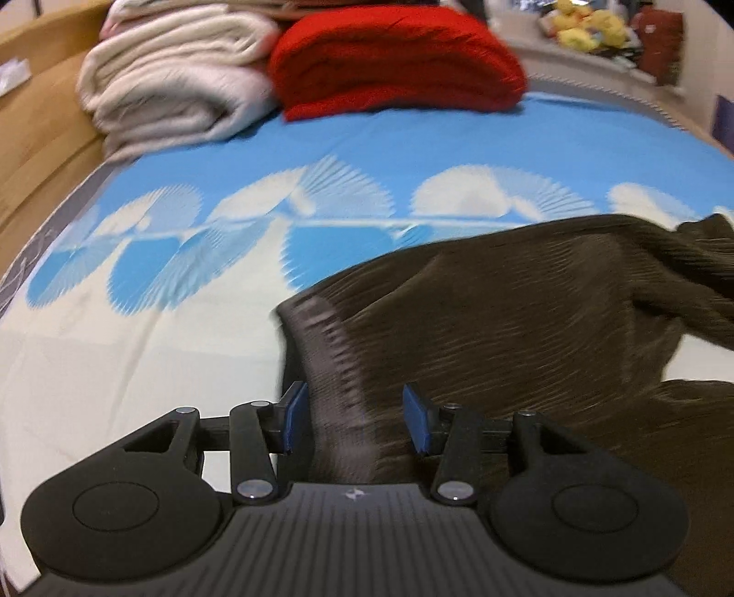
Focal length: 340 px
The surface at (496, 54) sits 21.2 in from the camera.
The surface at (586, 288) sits 11.1 in from the camera.
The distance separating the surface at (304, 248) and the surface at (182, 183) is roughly 14.9 in.
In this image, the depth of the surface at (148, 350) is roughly 12.4 in.
